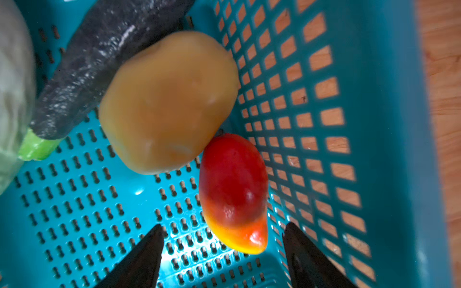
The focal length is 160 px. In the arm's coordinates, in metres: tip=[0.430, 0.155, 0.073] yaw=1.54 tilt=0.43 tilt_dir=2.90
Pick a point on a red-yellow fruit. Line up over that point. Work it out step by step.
Red-yellow fruit: pixel (234, 192)
Where the gripper would land: (222, 222)
Error right in the picture ≈ 0.008 m
Error up in the picture ≈ 0.019 m
Picture right, in the arm's axes = (cos(yaw), sin(yaw)) = (cos(1.54), sin(1.54)) = (0.031, 1.000)
Picture up, in the arm's axes = (-sin(yaw), cos(yaw)) = (-1.000, 0.031)
Move = error right · picture right + error up · picture up = 0.008 · (0.031, 1.000) + 0.019 · (-1.000, 0.031) = (-0.019, 0.009) m
New position = tip + move = (0.430, 0.155) + (-0.019, 0.009) = (0.411, 0.164) m
Length of the move = √((-0.019)² + 0.009²) = 0.021 m
Lined up before moving (within 0.02 m)? 0.021 ≥ 0.02, so no
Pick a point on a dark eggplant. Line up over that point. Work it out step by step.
Dark eggplant: pixel (95, 65)
Where the gripper would land: (222, 222)
Error right in the picture ≈ -0.079 m
Error up in the picture ≈ 0.094 m
Picture right, in the arm's axes = (cos(yaw), sin(yaw)) = (cos(1.54), sin(1.54)) = (0.031, 1.000)
Picture up, in the arm's axes = (-sin(yaw), cos(yaw)) = (-1.000, 0.031)
Move = error right · picture right + error up · picture up = -0.079 · (0.031, 1.000) + 0.094 · (-1.000, 0.031) = (-0.096, -0.076) m
New position = tip + move = (0.430, 0.155) + (-0.096, -0.076) = (0.334, 0.079) m
Length of the move = √((-0.096)² + (-0.076)²) = 0.122 m
Lined up before moving (within 0.02 m)? 0.122 ≥ 0.02, so no
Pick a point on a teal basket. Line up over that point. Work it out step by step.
Teal basket: pixel (389, 125)
Where the gripper would land: (222, 222)
Error right in the picture ≈ 0.046 m
Error up in the picture ≈ 0.056 m
Picture right, in the arm's axes = (cos(yaw), sin(yaw)) = (cos(1.54), sin(1.54)) = (0.031, 1.000)
Picture up, in the arm's axes = (-sin(yaw), cos(yaw)) = (-1.000, 0.031)
Move = error right · picture right + error up · picture up = 0.046 · (0.031, 1.000) + 0.056 · (-1.000, 0.031) = (-0.055, 0.048) m
New position = tip + move = (0.430, 0.155) + (-0.055, 0.048) = (0.375, 0.203) m
Length of the move = √((-0.055)² + 0.048²) = 0.073 m
Lined up before moving (within 0.02 m)? 0.073 ≥ 0.02, so no
